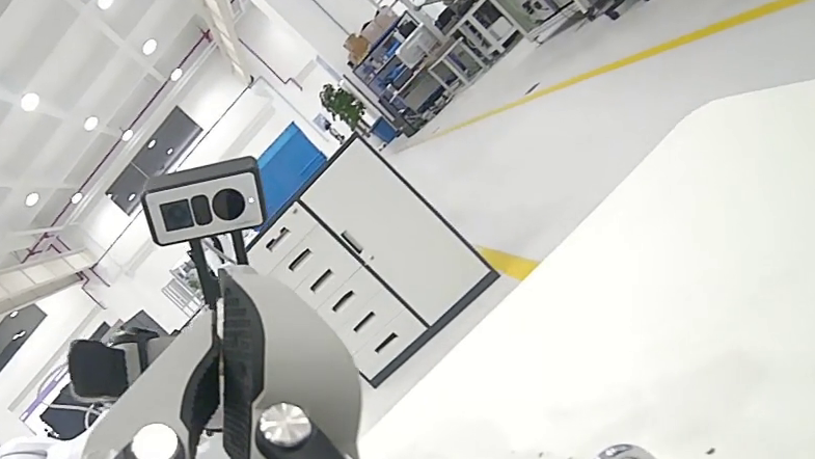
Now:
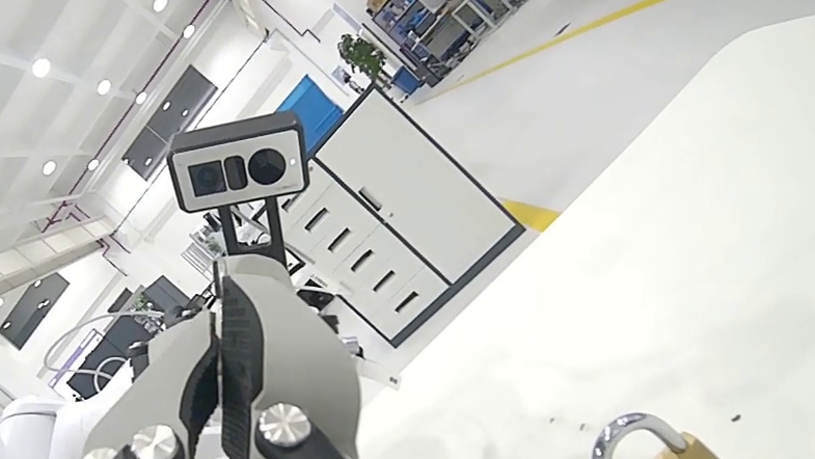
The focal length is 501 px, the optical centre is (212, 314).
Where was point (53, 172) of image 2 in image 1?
[36, 204]
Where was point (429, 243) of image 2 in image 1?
[408, 286]
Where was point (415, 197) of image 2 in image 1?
[393, 241]
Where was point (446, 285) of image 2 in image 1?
[425, 327]
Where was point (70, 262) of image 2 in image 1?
[48, 293]
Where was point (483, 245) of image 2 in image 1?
[460, 289]
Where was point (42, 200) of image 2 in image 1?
[23, 231]
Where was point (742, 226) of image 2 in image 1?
[708, 276]
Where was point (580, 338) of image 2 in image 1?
[562, 376]
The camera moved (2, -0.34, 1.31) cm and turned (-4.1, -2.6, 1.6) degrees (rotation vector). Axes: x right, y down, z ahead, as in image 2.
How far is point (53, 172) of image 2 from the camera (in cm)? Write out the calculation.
In image 1: (36, 204)
Lens distortion: small
Without the rotation = (36, 204) rotated by (4.1, 2.6, -1.6) degrees = (55, 172)
Parallax in x = 55 − 53 = 2 px, too small to triangulate
Estimated depth ≈ 610.0 cm
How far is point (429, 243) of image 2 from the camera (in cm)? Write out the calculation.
In image 1: (408, 286)
Lens distortion: small
Without the rotation = (408, 286) rotated by (4.1, 2.6, -1.6) degrees = (435, 243)
Parallax in x = 435 − 429 = 6 px, too small to triangulate
Estimated depth ≈ 194.7 cm
